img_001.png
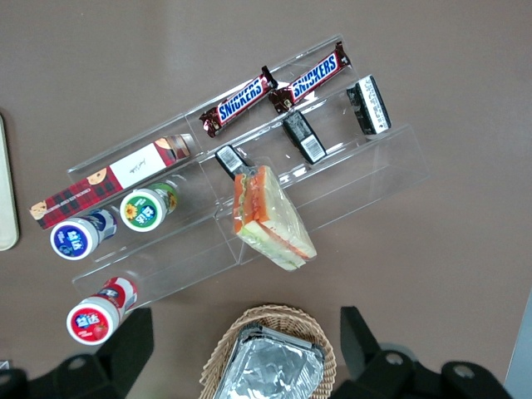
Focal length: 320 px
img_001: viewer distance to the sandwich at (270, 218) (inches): 12.8
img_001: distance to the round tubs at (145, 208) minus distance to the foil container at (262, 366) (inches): -6.9
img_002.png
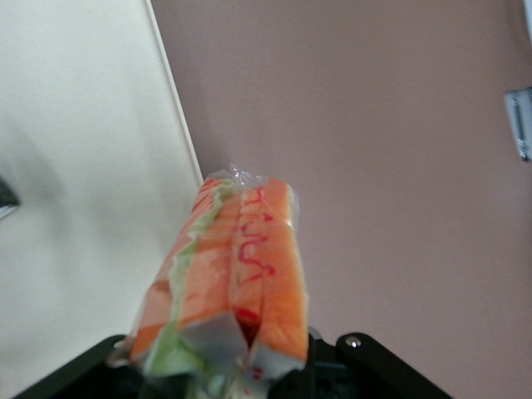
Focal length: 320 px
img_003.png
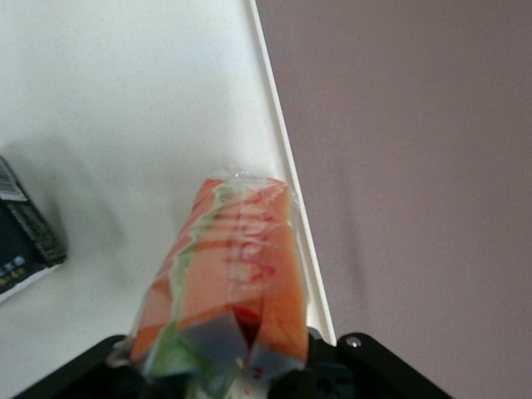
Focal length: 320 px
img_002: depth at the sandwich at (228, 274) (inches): 3.6
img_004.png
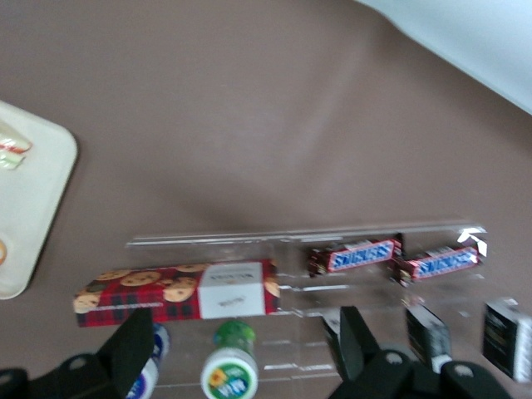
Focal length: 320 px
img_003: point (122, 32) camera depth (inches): 7.5
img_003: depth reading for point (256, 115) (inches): 7.9
